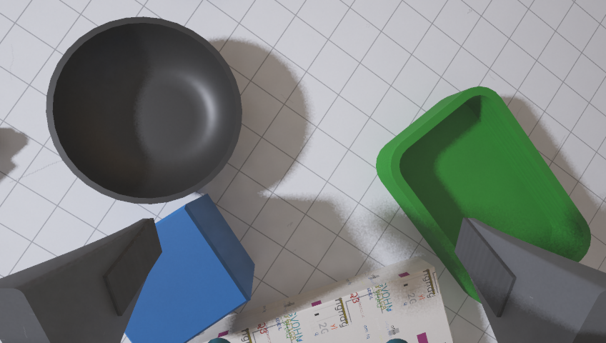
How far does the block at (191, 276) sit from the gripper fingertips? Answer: about 2.3 in
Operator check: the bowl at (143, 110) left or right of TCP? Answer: left
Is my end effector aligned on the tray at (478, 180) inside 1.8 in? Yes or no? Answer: no
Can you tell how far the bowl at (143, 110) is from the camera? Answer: about 6.8 in
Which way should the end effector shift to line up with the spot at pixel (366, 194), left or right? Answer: right
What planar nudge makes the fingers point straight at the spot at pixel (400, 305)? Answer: right: 2.1 in, down: 2.9 in
